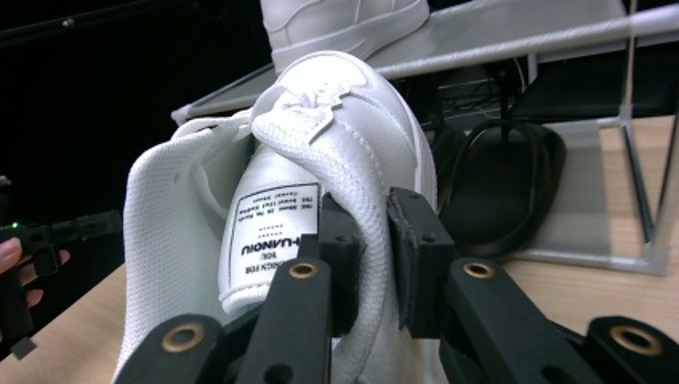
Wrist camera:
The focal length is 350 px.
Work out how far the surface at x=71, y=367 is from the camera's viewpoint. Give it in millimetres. 389
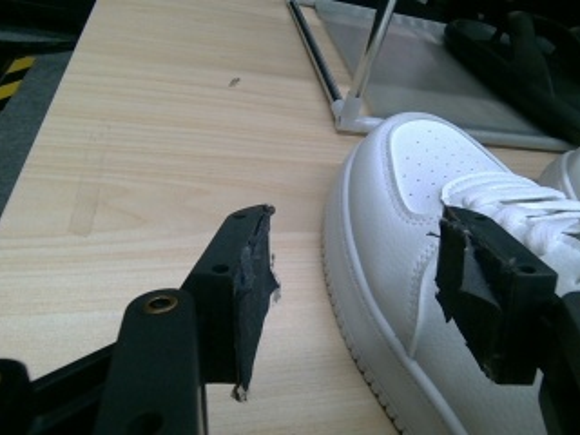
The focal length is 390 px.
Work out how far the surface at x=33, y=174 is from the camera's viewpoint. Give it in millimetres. 208
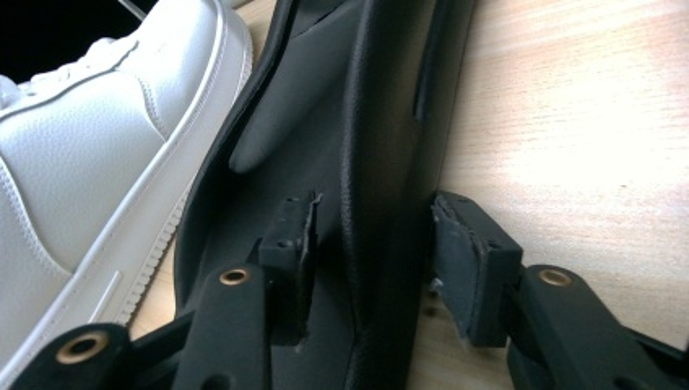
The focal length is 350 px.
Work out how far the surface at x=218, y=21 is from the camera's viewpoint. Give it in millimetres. 232
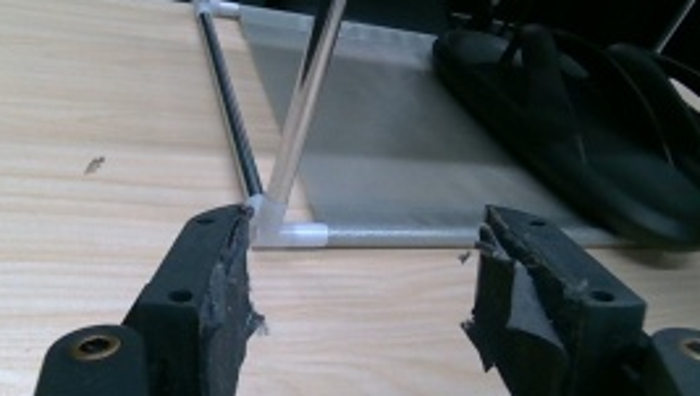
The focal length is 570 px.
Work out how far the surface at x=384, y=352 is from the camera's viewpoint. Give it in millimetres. 237
